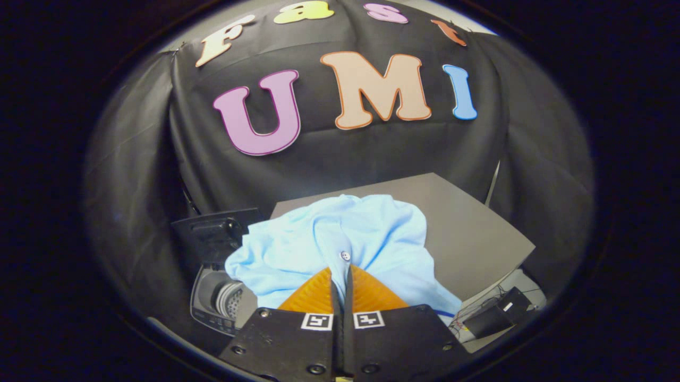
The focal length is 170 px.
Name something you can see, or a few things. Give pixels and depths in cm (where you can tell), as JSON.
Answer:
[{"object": "small washing machine", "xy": [218, 302]}, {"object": "grey table", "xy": [473, 239], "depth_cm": 16.7}, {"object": "dark box", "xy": [500, 313]}, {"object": "light blue shirt", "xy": [340, 239]}]

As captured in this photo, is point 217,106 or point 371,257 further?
point 217,106

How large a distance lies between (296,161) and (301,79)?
0.979 feet

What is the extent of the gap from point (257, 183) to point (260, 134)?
19.4cm

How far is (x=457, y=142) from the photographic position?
0.545 meters

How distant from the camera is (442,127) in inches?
19.89

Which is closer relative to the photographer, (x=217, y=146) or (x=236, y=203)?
(x=217, y=146)

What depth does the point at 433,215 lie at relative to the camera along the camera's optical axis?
0.228 meters

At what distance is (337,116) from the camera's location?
453 millimetres

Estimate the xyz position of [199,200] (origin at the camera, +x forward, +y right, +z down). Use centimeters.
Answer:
(50.3, -56.4, 1.2)

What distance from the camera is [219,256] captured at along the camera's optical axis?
401 millimetres

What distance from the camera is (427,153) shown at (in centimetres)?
55.3

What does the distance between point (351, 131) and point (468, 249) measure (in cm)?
45.8

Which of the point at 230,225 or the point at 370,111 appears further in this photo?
the point at 370,111

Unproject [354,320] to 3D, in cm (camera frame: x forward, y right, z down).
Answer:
(6.1, 0.5, 6.4)

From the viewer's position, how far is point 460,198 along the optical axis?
25.1 cm

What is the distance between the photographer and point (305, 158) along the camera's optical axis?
1.708 feet

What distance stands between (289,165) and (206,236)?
0.361 m
